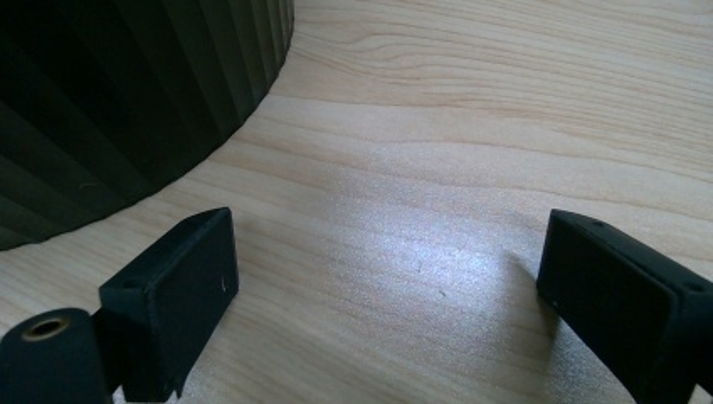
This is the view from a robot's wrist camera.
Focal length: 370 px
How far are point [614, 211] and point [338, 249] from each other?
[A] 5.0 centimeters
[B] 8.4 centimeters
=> [B]
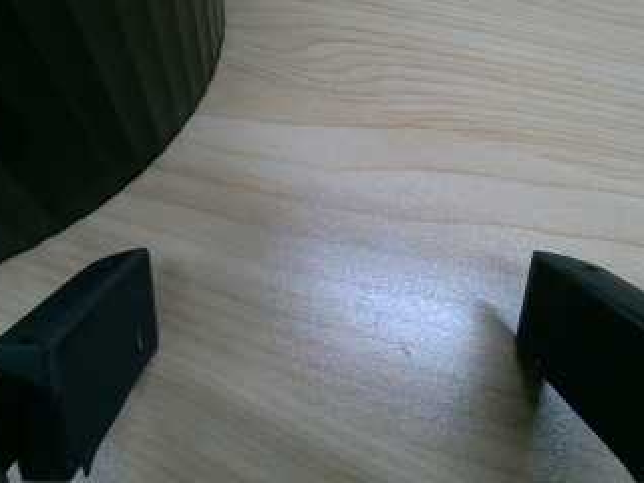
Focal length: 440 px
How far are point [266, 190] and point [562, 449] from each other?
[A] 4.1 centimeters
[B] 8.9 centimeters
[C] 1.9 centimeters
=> [B]
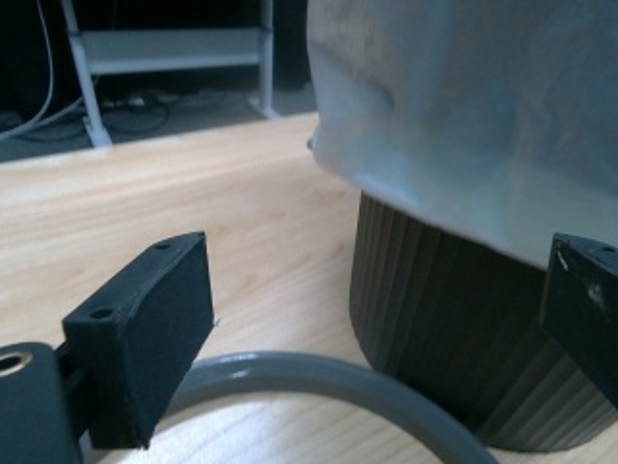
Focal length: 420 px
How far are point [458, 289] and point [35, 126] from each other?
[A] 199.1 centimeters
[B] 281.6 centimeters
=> [A]
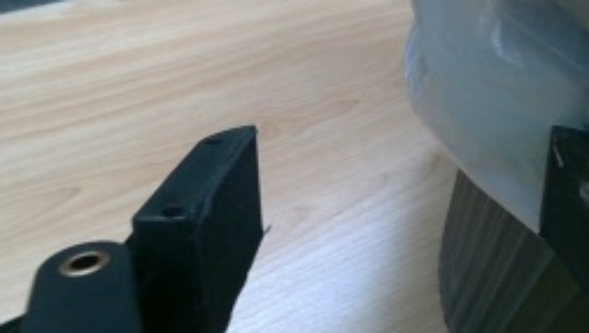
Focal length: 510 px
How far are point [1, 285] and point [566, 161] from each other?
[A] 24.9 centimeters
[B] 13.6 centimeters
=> [A]
